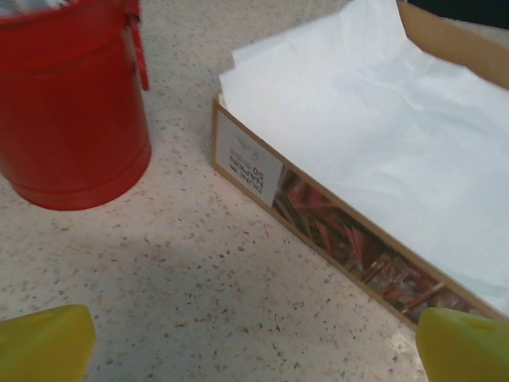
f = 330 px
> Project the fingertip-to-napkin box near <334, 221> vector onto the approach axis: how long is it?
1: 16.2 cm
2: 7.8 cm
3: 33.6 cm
2
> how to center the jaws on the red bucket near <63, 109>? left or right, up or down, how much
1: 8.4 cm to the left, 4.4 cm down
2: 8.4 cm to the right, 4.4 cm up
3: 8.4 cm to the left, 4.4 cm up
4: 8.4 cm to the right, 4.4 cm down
3
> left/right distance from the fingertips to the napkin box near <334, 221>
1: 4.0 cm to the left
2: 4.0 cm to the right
2
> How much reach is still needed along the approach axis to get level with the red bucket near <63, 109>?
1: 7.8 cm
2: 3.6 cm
1
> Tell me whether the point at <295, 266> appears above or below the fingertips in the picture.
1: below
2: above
2
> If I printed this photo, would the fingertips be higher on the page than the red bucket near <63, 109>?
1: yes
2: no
2
